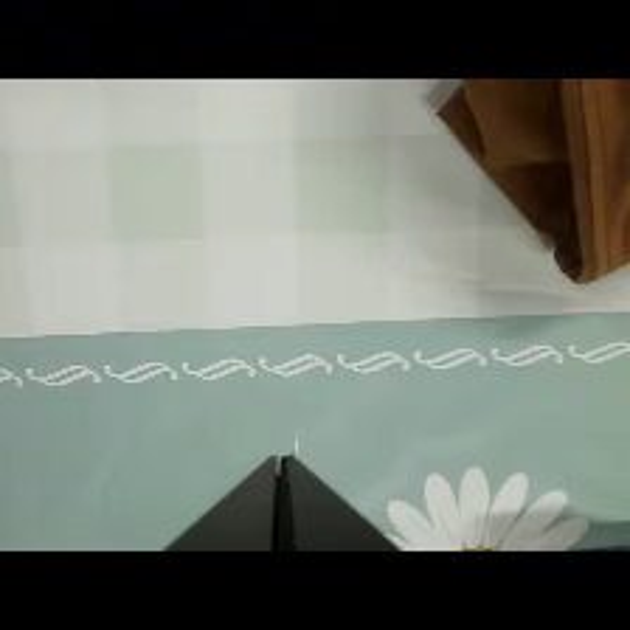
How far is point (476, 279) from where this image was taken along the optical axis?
0.298 meters

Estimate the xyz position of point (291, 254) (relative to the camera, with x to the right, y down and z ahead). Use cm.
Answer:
(0.8, -4.3, 29.2)

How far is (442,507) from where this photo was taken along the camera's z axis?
12.63 inches

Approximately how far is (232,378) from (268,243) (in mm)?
65

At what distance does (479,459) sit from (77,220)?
0.220m

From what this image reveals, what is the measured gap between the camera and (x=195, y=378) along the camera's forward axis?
30.4 cm

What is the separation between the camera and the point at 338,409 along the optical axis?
12.14 inches

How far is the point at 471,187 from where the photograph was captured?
28.9 centimetres

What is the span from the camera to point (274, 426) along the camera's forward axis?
1.017ft

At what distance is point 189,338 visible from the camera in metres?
0.300

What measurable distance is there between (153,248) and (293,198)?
0.220 feet

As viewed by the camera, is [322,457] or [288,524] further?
[322,457]

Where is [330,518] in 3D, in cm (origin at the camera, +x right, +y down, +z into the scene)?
(1.3, 3.9, 14.7)

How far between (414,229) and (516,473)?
131mm

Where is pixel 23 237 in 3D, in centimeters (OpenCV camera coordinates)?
(-11.1, -5.0, 28.7)

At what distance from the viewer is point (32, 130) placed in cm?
27.7

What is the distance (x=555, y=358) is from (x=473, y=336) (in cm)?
4.0

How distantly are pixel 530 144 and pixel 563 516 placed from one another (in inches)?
7.12

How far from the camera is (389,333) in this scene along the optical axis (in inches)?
11.84

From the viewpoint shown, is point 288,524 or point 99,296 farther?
point 99,296

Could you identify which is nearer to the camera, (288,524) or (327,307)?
(288,524)
